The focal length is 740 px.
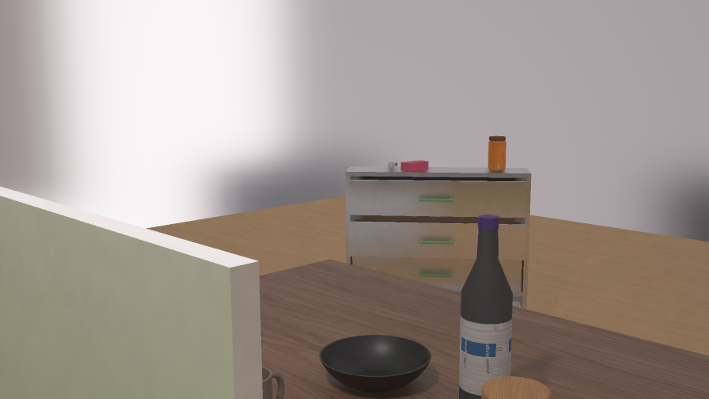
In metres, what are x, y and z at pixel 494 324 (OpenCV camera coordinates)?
(0.203, 0.181, 1.068)

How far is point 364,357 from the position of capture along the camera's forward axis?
1.298m

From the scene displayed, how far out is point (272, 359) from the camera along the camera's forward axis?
1334mm

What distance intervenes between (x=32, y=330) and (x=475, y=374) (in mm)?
652

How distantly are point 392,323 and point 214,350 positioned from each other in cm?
111.6

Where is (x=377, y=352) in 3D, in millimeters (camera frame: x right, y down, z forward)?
(41, 270, 1305)

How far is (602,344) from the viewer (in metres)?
1.398

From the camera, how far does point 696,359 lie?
1322mm

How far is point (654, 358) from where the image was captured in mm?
1330

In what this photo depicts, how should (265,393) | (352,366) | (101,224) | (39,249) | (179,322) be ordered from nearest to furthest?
(179,322), (101,224), (39,249), (265,393), (352,366)

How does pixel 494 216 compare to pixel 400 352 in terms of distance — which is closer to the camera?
pixel 494 216

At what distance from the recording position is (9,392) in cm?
71.2

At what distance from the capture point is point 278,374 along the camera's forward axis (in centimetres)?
108.5

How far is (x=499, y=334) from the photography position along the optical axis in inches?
42.24

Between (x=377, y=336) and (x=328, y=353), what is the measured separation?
0.103 m

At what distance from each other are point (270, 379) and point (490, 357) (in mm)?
319

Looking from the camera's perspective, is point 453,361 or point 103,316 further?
point 453,361

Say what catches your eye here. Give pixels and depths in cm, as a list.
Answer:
- bowl (375, 362): 129.3 cm
- bottle (485, 316): 106.7 cm
